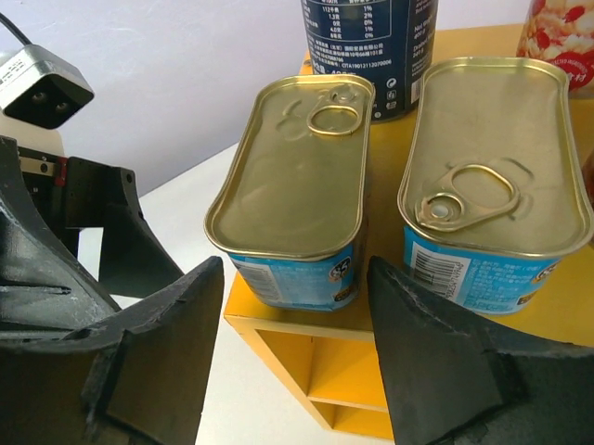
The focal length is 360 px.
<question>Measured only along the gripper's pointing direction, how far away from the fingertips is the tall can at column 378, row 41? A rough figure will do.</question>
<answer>Close to 0.10 metres.</answer>
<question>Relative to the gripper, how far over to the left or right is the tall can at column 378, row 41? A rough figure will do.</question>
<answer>My estimate is 0.04 metres right.</answer>
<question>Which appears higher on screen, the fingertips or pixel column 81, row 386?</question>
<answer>The fingertips are higher in the photo.</answer>
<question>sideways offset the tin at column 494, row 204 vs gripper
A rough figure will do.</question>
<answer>My estimate is 0.06 metres right.</answer>
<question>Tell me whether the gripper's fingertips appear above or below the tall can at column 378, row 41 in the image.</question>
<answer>In the image, the gripper's fingertips are below the tall can at column 378, row 41.</answer>
